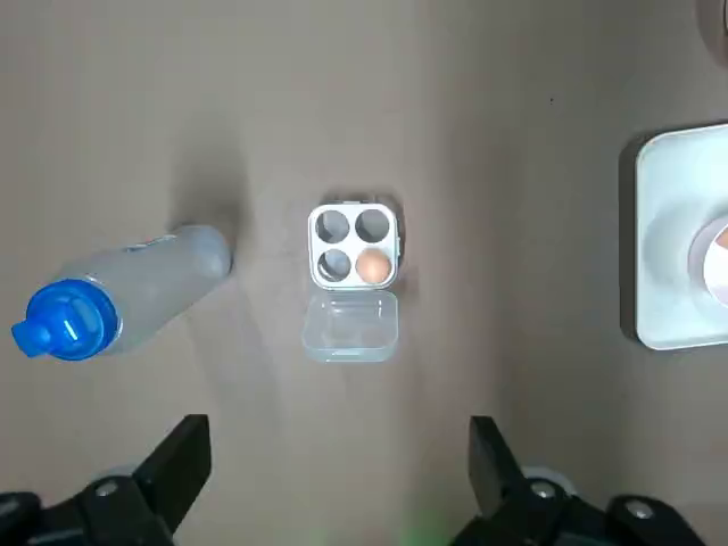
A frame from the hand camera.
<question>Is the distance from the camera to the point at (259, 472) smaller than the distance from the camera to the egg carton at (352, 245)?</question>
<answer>No.</answer>
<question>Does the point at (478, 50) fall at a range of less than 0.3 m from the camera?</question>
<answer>No.</answer>
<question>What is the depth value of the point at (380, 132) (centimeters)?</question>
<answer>I'd say 51.9 cm.</answer>
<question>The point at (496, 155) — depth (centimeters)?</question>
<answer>52.0 cm from the camera.</answer>
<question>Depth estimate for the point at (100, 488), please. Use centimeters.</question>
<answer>Its depth is about 9.6 cm.</answer>
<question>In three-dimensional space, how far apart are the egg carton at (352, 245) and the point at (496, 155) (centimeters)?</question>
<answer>20.1 cm or so.</answer>
